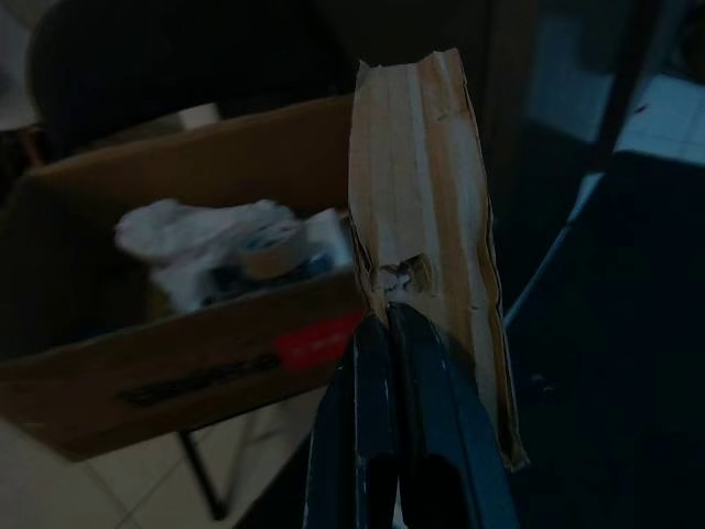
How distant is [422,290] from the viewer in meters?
0.118

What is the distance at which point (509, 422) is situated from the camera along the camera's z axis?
102 millimetres

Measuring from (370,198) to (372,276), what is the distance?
0.079ft

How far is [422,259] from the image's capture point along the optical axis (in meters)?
0.120

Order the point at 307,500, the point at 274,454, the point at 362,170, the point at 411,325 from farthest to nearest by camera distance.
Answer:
the point at 274,454, the point at 362,170, the point at 411,325, the point at 307,500

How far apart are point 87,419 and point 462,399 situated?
37.3cm

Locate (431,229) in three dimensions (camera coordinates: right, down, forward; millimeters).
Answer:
(22, -8, 123)

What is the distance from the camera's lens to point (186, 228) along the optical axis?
18.71 inches

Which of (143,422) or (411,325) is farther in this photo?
(143,422)

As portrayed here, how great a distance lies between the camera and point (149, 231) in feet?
1.541

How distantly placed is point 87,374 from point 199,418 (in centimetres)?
11.6

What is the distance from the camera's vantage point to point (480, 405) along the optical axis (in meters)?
0.077

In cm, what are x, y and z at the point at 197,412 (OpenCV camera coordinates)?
(-13.4, 13.5, 39.5)

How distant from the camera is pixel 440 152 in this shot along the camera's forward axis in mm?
133

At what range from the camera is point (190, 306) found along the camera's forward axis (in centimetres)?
46.8

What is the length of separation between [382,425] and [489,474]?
0.017m

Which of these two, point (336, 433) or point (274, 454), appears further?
point (274, 454)

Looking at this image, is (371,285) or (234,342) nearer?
(371,285)

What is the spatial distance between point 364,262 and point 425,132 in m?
0.046

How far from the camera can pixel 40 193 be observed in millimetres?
519

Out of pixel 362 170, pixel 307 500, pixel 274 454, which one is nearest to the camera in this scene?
pixel 307 500

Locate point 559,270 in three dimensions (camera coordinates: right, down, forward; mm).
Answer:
(462, 25, 995)

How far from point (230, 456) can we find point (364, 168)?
2.663 ft
